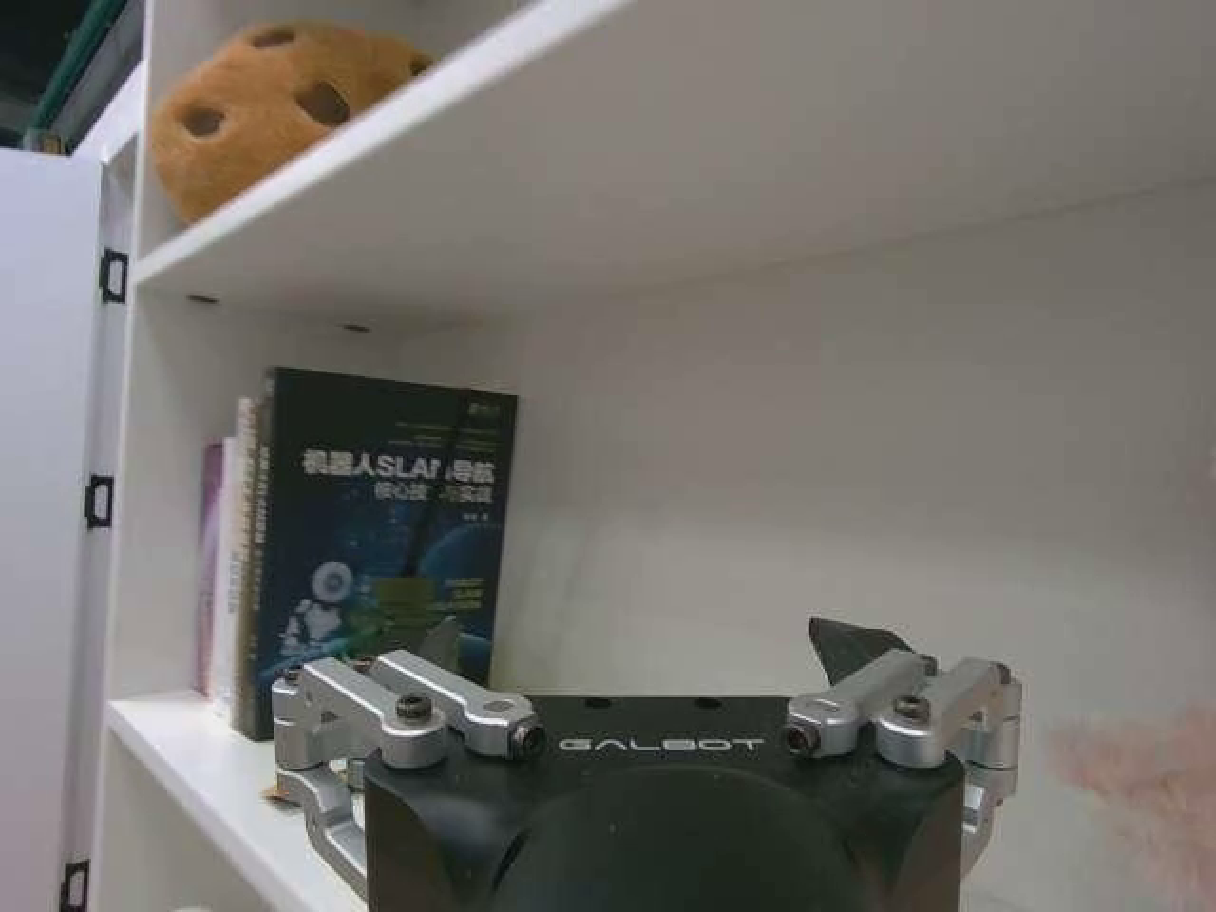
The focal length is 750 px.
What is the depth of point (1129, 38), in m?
0.213
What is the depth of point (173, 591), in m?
0.614
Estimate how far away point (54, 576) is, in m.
1.691
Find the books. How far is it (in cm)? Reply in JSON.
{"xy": [371, 540], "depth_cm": 55.4}
